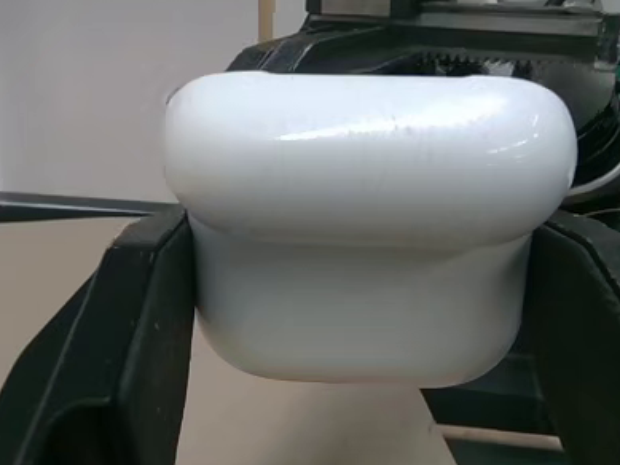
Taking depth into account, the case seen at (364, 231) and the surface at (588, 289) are 28 millimeters apart.
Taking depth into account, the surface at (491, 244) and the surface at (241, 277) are 35 millimeters apart.
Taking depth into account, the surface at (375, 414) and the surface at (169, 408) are 336 millimeters apart.
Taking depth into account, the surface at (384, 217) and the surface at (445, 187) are 9 millimeters apart.
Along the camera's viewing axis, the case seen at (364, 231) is 83 millimeters out.
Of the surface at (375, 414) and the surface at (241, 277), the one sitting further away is the surface at (375, 414).
